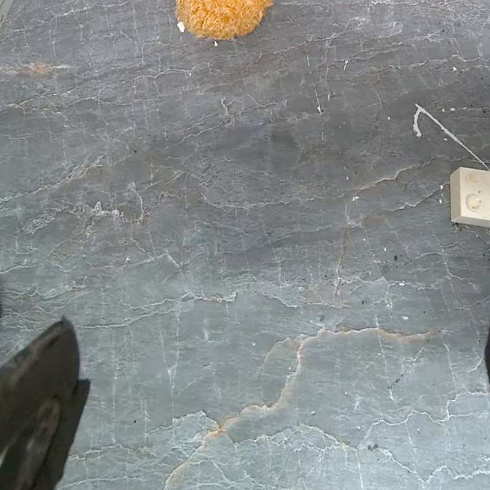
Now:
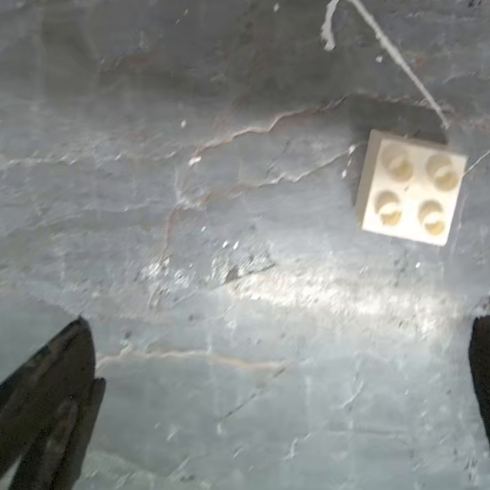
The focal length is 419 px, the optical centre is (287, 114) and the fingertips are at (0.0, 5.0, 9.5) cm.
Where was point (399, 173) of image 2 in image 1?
[476, 182]
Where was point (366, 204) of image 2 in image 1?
[460, 205]
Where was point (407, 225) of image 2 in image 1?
[486, 212]
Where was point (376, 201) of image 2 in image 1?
[465, 200]
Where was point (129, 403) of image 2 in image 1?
[325, 376]
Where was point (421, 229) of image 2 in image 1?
out of view
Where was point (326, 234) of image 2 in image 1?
[437, 238]
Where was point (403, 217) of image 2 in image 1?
[483, 207]
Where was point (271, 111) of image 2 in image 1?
[394, 168]
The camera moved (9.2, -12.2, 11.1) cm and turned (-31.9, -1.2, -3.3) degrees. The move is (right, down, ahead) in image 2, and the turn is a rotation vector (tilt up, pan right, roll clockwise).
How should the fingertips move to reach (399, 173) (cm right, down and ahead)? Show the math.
In image 1: (476, 182)
Lens distortion: small
Corrected for the turn = (476, 182) rotated by (31.9, 1.2, 3.3) degrees = (502, -49)
Disparity in y = -49 - 173 = -222 px
Pixels from centre = -49 - 114 = -163 px
Depth = (focal length × move down - pixels from centre × move ahead) / disparity = (419 × (-12.2) - (-163) × 11.1) / (-222) = (-5111.8 - (-1809.3)) / (-222) = -3302.5 / (-222) = 14.9 cm
Right of the camera = (x - centre x) × depth / focal length = (399 - 287) × 14.9 / 419 = 4.0 cm
Down from the camera = (y - centre y) × depth / focal length = (173 - 114) × 14.9 / 419 = 2.1 cm
From the fingertips = (right, down, depth) - fingertips = (4.0, 2.1, 14.9) - (0.0, 5.0, 9.5) = (4.0, -2.9, 5.4) cm
Would closing now pinch that exact spot? no
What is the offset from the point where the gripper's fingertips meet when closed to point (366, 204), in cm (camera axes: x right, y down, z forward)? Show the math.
In image 1: (460, 205)
Lens distortion: small
Corrected for the turn = (460, 205) rotated by (31.9, 1.2, 3.3) degrees = (477, -25)
Disparity in y = -25 - 204 = -229 px
Pixels from centre = -25 - 114 = -139 px
Depth = (focal length × move down - pixels from centre × move ahead) / disparity = (419 × (-12.2) - (-139) × 11.1) / (-229) = (-5111.8 - (-1542.9)) / (-229) = -3568.9 / (-229) = 15.6 cm
Right of the camera ≈ 2.9 cm
Down from the camera ≈ 3.1 cm
From the fingertips = (right, down, depth) - fingertips = (2.9, 3.1, 15.6) - (0.0, 5.0, 9.5) = (2.9, -1.9, 6.1) cm
Would closing now pinch that exact spot? no
